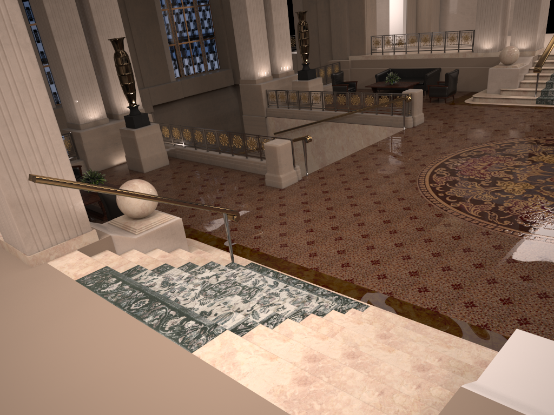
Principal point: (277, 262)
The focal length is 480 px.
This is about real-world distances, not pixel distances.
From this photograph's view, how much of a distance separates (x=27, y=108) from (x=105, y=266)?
1.62 metres

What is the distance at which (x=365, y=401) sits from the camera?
2.92m

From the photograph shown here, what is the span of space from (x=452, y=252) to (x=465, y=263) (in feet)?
1.09

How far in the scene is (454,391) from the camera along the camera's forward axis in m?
3.24

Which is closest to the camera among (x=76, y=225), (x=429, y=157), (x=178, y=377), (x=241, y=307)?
(x=178, y=377)

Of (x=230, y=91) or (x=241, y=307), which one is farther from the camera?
(x=230, y=91)

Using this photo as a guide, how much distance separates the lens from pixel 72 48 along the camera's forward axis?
417 inches

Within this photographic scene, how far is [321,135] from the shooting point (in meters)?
13.7

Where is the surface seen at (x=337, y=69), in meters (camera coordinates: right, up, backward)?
(2.21, 7.06, -17.45)

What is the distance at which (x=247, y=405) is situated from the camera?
281cm

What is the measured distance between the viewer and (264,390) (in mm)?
2904

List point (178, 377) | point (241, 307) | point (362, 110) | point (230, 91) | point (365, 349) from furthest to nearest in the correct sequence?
point (230, 91)
point (362, 110)
point (241, 307)
point (365, 349)
point (178, 377)

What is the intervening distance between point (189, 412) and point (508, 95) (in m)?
13.5

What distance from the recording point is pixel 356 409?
8.82 ft

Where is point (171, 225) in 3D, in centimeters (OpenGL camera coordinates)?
(-131, 46, -589)

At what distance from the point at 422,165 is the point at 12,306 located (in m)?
7.51

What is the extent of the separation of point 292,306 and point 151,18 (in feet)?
59.7

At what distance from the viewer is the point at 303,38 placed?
13767 millimetres

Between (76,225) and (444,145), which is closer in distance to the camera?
(76,225)

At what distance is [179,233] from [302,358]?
3199 millimetres

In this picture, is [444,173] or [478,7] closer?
[444,173]

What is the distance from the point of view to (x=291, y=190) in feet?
28.8

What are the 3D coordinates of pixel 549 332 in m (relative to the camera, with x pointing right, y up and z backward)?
(2.59, -0.67, -4.54)
